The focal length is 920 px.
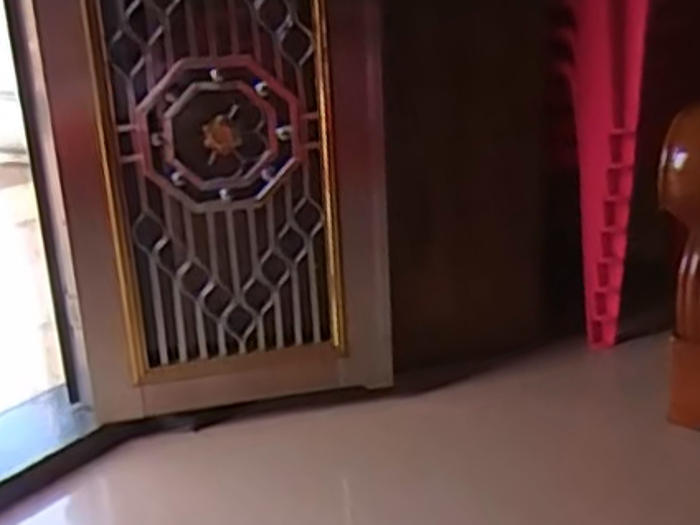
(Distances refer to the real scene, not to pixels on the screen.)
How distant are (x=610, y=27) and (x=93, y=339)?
3.414ft

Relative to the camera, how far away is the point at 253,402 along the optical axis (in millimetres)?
1709

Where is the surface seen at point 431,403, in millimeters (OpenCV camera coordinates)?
(157, 265, 1740)

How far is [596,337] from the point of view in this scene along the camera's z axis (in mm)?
1833

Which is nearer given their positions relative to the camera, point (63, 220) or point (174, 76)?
point (174, 76)

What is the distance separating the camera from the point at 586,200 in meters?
1.725

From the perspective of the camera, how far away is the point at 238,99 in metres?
1.489

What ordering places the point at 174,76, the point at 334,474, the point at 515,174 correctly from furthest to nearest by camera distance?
the point at 515,174 → the point at 334,474 → the point at 174,76

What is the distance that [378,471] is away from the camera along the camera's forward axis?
5.243ft

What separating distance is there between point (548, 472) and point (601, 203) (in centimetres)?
54.1

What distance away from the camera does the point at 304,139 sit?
4.991ft

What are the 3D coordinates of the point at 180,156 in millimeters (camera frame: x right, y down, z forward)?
(-263, -170, 1507)

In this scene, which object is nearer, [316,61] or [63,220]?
[316,61]

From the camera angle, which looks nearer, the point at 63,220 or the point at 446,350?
the point at 63,220

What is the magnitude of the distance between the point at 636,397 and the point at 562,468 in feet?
0.891

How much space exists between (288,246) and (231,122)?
9.17 inches

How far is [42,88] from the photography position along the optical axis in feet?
4.952

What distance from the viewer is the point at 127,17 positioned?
1.372m

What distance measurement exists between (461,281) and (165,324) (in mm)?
588

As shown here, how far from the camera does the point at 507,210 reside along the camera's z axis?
72.77 inches

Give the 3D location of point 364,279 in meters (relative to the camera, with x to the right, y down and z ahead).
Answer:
(0.028, 0.030, 1.651)

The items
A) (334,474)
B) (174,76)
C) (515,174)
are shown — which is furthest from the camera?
(515,174)

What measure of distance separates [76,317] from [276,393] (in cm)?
36.0
